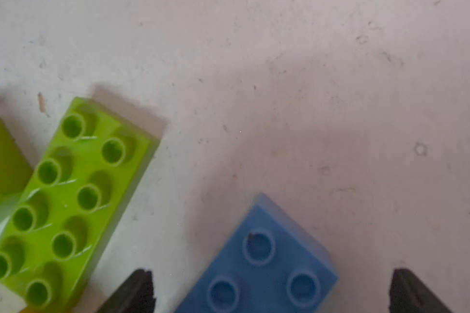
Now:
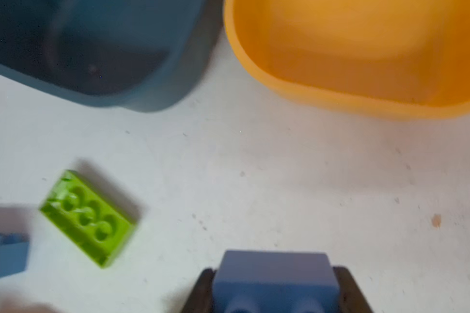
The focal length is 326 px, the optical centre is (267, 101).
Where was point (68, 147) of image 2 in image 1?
out of view
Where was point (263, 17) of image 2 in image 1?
out of view
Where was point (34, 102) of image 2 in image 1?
out of view
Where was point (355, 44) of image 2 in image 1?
out of view
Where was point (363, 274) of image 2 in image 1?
[187, 76]
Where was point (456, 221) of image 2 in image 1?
out of view
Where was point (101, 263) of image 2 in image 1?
out of view
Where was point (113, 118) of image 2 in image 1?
out of view
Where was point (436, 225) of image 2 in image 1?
out of view
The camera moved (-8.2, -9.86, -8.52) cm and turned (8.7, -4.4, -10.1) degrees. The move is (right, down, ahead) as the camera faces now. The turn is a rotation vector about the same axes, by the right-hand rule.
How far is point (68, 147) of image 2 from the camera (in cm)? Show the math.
In image 1: out of view, so can't triangulate
Depth ≈ 25.0 cm
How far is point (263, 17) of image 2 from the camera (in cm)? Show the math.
In image 1: out of view, so can't triangulate
Depth ≈ 24.6 cm
